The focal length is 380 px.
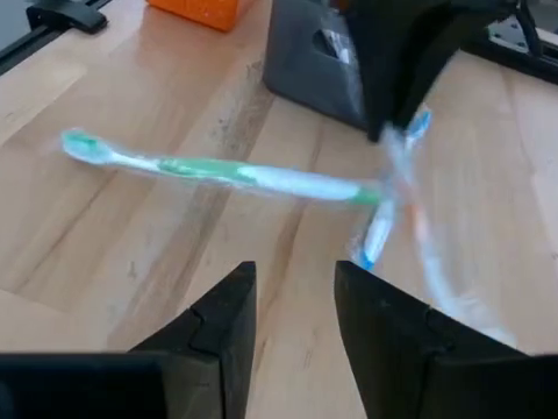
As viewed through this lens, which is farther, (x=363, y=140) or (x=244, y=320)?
(x=363, y=140)

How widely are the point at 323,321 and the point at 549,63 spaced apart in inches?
18.70

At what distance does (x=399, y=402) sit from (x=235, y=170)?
0.631 ft

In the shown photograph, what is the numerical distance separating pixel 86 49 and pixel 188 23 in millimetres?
107

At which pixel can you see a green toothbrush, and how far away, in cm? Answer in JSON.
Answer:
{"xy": [231, 172], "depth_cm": 24.2}

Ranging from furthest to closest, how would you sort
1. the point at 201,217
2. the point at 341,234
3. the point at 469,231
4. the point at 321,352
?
the point at 469,231
the point at 341,234
the point at 201,217
the point at 321,352

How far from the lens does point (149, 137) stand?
0.252 metres

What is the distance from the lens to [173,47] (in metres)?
0.330

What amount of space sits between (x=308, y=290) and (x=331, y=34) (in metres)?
0.182

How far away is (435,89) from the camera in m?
0.400

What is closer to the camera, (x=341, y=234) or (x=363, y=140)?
(x=341, y=234)

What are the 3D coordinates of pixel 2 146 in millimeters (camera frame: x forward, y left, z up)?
(217, 168, 38)

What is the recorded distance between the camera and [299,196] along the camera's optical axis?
0.834ft

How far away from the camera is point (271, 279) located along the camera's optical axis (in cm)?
20.9

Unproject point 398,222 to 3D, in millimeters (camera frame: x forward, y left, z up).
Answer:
(263, -82, -9)

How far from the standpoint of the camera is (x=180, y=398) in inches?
1.46

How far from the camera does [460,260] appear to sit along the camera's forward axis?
0.257 metres

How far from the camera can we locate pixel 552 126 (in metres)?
0.414
